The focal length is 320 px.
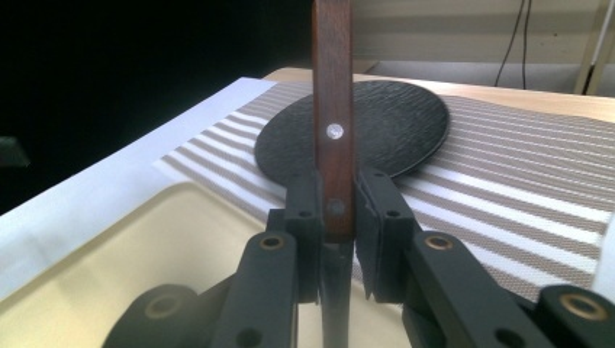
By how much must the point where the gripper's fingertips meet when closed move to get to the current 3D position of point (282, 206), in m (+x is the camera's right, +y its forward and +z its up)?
(-0.032, 0.185, -0.025)

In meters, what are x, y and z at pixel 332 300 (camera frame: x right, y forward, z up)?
(0.007, 0.091, -0.037)

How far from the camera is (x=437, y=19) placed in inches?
52.16

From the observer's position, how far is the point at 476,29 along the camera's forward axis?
125.6 centimetres

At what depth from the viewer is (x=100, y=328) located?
0.239m

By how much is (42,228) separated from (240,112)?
289 millimetres

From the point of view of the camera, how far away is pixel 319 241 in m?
0.075

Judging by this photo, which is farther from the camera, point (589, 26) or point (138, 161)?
point (589, 26)

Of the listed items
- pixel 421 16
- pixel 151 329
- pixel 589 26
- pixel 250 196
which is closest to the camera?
pixel 151 329

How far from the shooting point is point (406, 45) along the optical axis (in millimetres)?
1469

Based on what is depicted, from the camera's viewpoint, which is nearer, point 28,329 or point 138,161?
point 28,329

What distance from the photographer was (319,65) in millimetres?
96

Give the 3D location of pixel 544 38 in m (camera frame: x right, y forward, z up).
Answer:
(0.875, 1.152, 0.498)

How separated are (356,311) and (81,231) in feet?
1.051

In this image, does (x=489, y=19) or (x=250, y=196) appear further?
(x=489, y=19)

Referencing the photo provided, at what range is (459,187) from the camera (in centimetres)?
26.1

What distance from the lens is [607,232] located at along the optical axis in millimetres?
200

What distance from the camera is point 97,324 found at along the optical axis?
243 mm

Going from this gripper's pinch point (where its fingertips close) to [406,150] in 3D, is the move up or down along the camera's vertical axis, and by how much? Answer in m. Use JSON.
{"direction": "up", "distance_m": 0.028}

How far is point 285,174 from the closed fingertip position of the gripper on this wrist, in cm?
19.6

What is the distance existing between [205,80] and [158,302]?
930 mm

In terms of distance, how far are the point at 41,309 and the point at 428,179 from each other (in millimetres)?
352

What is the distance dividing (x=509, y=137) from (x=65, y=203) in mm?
521

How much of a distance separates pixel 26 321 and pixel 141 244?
101 mm

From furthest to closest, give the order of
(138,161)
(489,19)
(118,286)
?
(489,19)
(138,161)
(118,286)

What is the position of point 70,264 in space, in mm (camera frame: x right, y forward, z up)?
(-226, 299, -87)

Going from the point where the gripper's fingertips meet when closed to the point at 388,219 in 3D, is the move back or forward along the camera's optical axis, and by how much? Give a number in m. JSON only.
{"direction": "back", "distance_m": 0.041}
